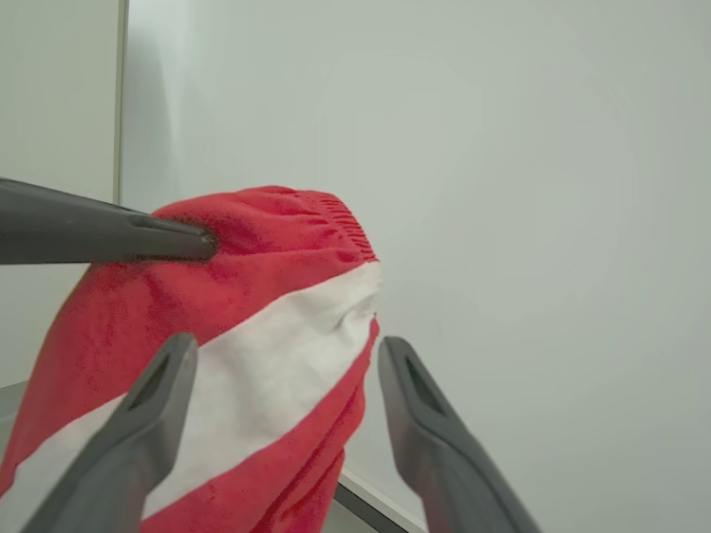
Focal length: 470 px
> Give the depth of the spot at pixel 310,236 relative to the camera. Report lengths in mm. Reply in plain English.
The spot at pixel 310,236 is at a depth of 157 mm.
> How much distance separates the camera from the spot at pixel 102,285? Report lengths in mm. Reply in plain English.
The spot at pixel 102,285 sits 142 mm from the camera.
> What is the true 3D distance from the spot at pixel 249,408 to the spot at pixel 310,236? Report lengths in mm. Reply in plain English.
The segment joining the spot at pixel 249,408 and the spot at pixel 310,236 has a length of 61 mm.
> What's the z-distance of the spot at pixel 181,90 from the camera? Report lengths in mm. Reply in plain English.
From the viewpoint of this photo, the spot at pixel 181,90 is 913 mm away.
> Please report the distance between the lens and the spot at pixel 430,348. Report lengths in mm. Reply in plain English.
The distance between the lens and the spot at pixel 430,348 is 659 mm.
> what depth is the spot at pixel 249,408 at
Report lengths in mm. Reply in plain English.
The spot at pixel 249,408 lies at roughly 128 mm from the camera.
> Depth reading at the spot at pixel 563,479? Report lengths in mm. Reply in plain English.
The range from the camera to the spot at pixel 563,479 is 575 mm.
